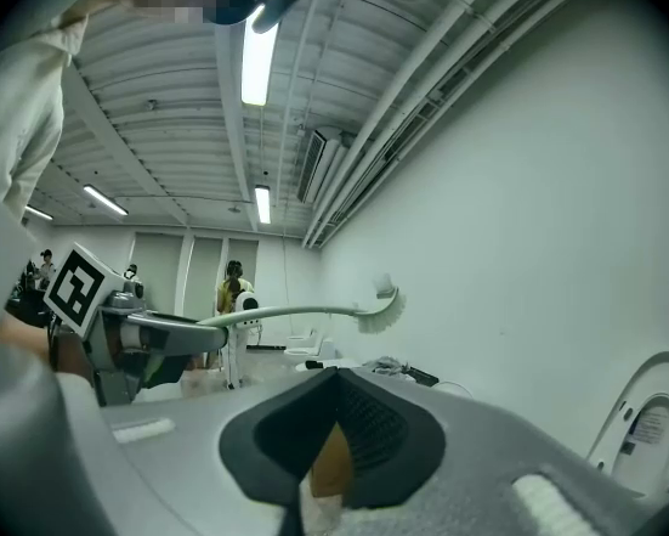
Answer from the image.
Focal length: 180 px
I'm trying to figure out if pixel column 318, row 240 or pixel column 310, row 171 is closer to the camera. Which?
pixel column 310, row 171

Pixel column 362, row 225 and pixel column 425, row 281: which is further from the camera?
pixel column 362, row 225

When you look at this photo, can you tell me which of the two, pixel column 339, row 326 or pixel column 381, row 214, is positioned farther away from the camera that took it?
pixel column 339, row 326

